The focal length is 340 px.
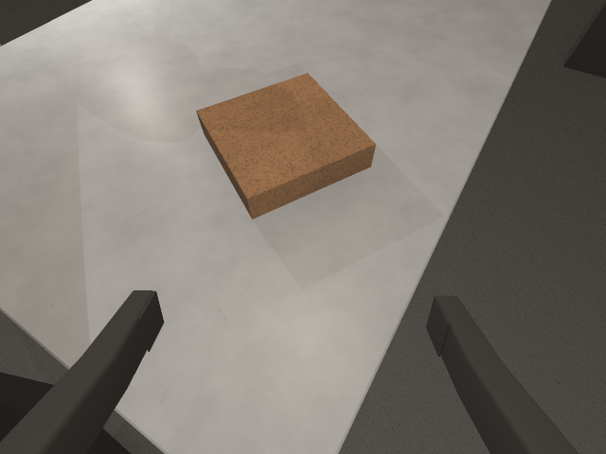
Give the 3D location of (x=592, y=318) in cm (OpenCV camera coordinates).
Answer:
(93.4, 29.5, 109.1)

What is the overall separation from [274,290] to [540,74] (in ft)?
7.10

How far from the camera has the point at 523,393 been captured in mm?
89

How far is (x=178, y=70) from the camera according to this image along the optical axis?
19.82 inches

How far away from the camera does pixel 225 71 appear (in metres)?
0.50

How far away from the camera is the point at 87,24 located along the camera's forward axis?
0.58 m

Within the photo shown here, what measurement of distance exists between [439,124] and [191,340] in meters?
0.38

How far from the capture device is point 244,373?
0.27 meters

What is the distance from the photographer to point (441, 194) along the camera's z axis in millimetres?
368

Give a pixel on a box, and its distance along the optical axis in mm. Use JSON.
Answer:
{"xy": [284, 143], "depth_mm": 364}

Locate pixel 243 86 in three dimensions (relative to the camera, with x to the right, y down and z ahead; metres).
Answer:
(-0.084, -0.200, 0.479)

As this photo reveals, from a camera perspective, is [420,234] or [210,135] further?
[210,135]

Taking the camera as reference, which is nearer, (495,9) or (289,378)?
(289,378)

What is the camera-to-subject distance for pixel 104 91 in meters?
0.48

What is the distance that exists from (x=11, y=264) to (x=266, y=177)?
263 millimetres

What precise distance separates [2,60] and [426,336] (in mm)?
1183

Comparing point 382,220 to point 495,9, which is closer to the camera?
point 382,220

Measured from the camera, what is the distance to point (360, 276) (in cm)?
31.7
